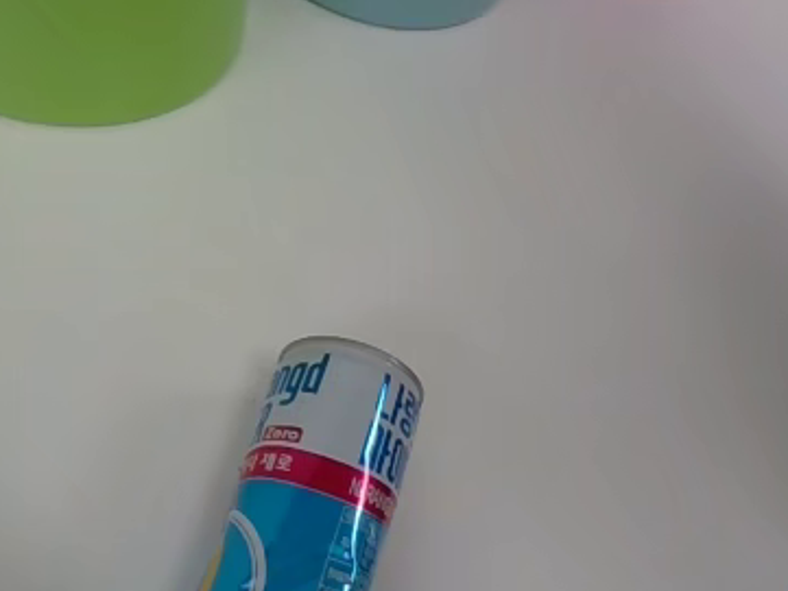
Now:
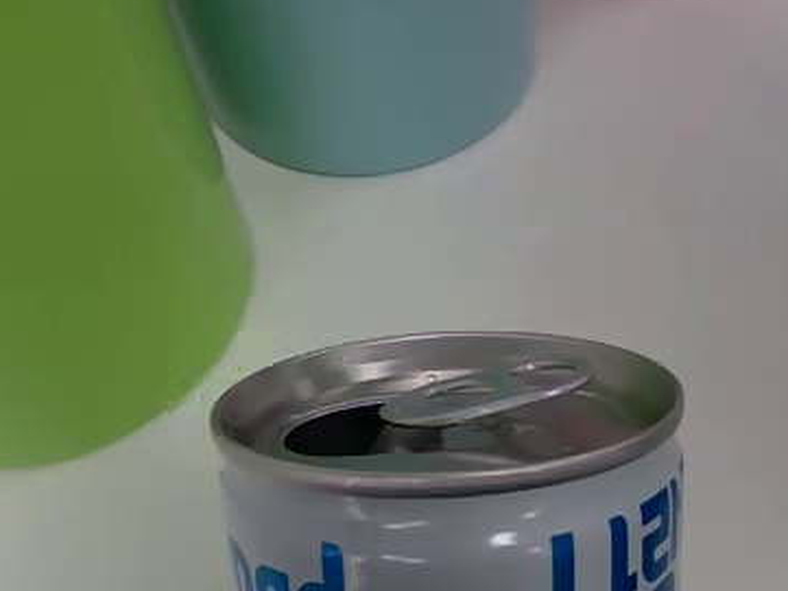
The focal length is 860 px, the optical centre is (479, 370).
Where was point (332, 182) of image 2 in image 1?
[327, 14]
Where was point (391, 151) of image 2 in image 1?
[384, 7]
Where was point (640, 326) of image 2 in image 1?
[527, 198]
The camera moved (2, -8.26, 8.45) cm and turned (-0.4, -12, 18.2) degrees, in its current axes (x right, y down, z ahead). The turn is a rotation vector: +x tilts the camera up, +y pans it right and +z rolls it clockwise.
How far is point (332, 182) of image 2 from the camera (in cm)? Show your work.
Same point in image 1: (327, 14)
Lens distortion: small
Without the rotation = (327, 14) rotated by (0.4, 12, -18.2) degrees = (404, 53)
Shift in y = 53 - 182 = -129 px
Pixels from centre = 53 - 370 = -317 px
Depth = (focal length * move down - pixels from centre * move ahead) / shift = (860 * (-8.26) - (-317) * 8.45) / (-129) = (-7103.6 - (-2678.65)) / (-129) = -4424.95 / (-129) = 34.3 cm
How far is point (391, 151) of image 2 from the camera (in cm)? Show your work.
Same point in image 1: (384, 7)
Lens distortion: small
Without the rotation = (384, 7) rotated by (0.4, 12, -18.2) degrees = (453, 25)
Shift in y = 25 - 151 = -126 px
Pixels from centre = 25 - 370 = -345 px
Depth = (focal length * move down - pixels from centre * move ahead) / shift = (860 * (-8.26) - (-345) * 8.45) / (-126) = (-7103.6 - (-2915.25)) / (-126) = -4188.35 / (-126) = 33.2 cm
